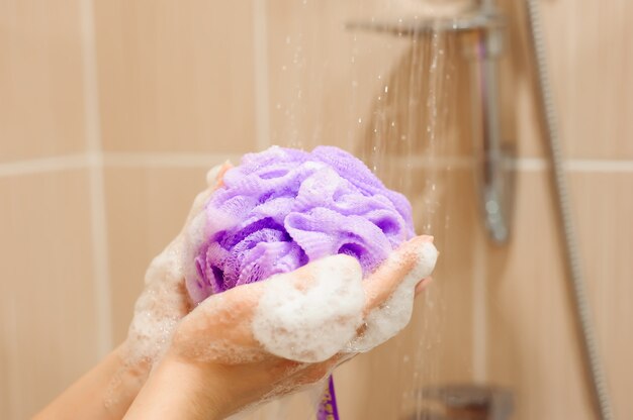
Measured from the camera, the farther of pixel (20, 8) and the purple bath sponge is pixel (20, 8).
Pixel (407, 258) lies at roughly 639 mm from the camera.
The z-distance from the camera to pixel (513, 7) is 838 mm.
The purple bath sponge at (295, 217) and pixel (429, 36) are 214 mm apart.
The camera's distance to pixel (429, 36) comes out to 799 mm.
A string stretched from pixel (407, 258) to pixel (20, 8) would measure 440 mm.
